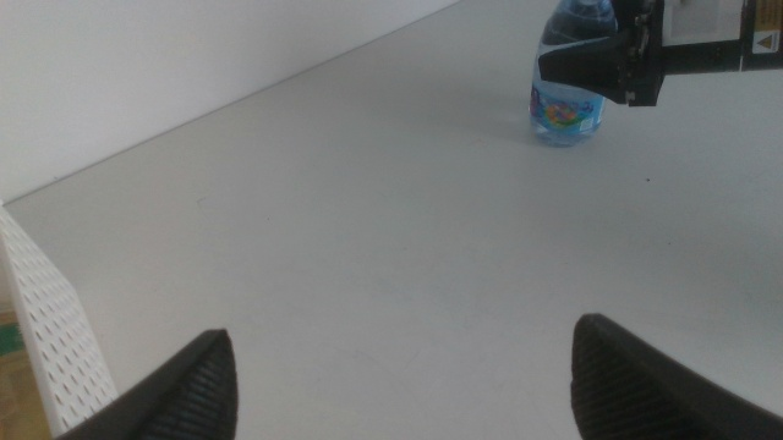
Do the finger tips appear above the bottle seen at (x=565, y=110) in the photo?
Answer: no
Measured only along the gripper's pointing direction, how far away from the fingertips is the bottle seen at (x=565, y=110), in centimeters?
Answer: 37.8
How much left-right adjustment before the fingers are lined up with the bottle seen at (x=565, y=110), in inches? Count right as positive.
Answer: 5.8
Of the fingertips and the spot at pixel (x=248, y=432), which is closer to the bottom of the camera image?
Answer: the spot at pixel (x=248, y=432)
